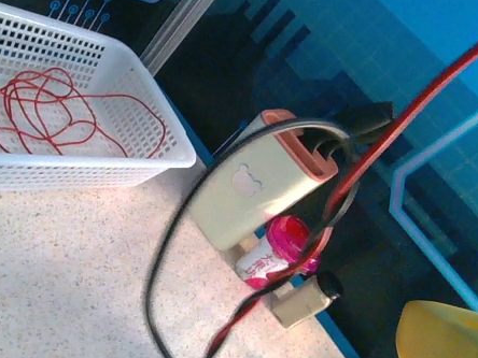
Operator: How much left-right adjustment before the fingers are lined up with the white basket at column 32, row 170? Say it as you would aloud.
Robot: left by one hundred sixty-five millimetres
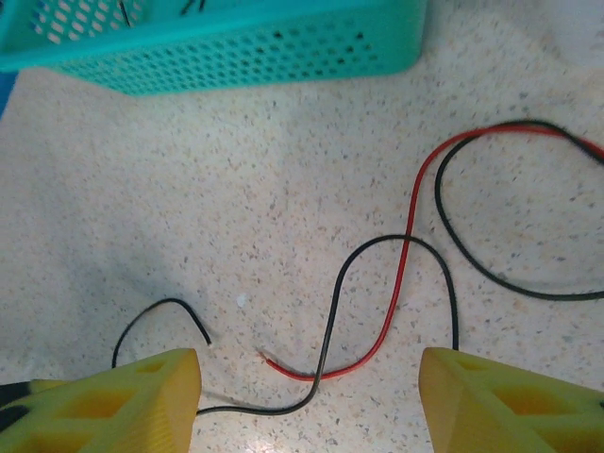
Operator: How much left-right adjustment before the fingers are lined up with the teal basket at column 236, row 47? Say it as you would aloud.
Robot: left by forty-three millimetres
